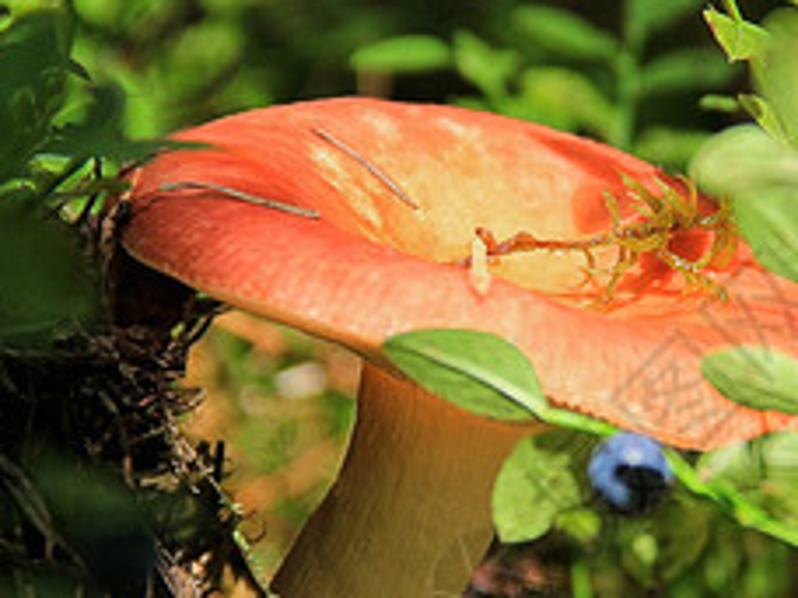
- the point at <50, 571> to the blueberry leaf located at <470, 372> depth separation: 2.4 inches
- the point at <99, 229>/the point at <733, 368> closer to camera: the point at <733, 368>
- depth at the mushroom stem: 12.9 inches
